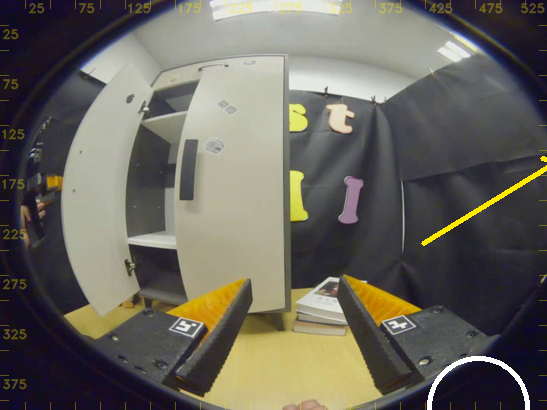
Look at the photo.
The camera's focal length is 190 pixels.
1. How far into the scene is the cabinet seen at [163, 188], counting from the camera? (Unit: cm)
Somewhere near 68.2 centimetres.
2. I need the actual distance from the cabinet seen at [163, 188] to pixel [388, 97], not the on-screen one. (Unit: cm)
The distance is about 163.3 centimetres.
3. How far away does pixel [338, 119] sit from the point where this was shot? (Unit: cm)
About 94.4 centimetres.
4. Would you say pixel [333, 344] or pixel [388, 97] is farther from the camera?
My answer is pixel [388, 97].
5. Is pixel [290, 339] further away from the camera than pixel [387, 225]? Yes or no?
no
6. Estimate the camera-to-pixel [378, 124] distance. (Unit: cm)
Looks like 93.0 centimetres.
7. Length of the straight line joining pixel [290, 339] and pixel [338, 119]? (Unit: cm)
Just about 123.6 centimetres.
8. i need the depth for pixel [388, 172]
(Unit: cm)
The depth is 90.7 centimetres.
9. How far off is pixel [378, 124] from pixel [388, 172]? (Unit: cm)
It's about 37.6 centimetres.
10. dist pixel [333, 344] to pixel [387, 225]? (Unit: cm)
Approximately 79.8 centimetres.
